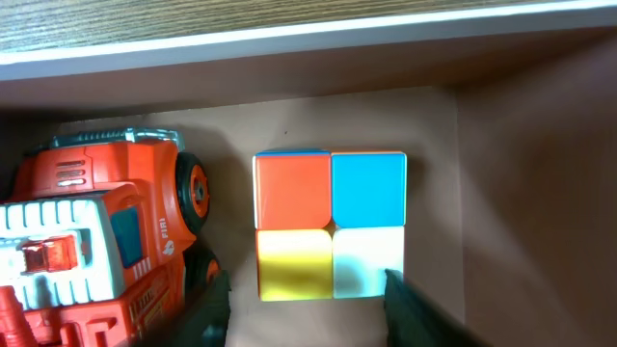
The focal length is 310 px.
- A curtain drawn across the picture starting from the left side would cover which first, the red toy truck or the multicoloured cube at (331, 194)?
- The red toy truck.
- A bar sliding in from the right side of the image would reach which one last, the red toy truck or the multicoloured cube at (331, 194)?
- The red toy truck.
